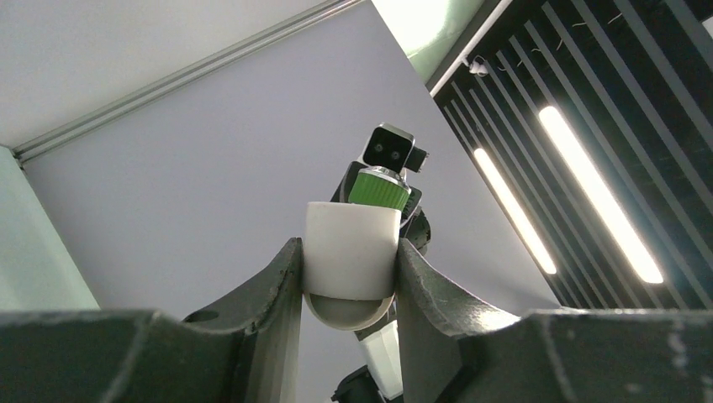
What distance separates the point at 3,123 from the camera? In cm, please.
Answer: 72
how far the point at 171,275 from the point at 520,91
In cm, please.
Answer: 215
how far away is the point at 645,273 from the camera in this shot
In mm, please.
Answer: 2040
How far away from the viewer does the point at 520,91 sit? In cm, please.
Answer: 220
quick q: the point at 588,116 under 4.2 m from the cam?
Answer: Yes
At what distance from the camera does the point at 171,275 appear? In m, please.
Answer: 0.85
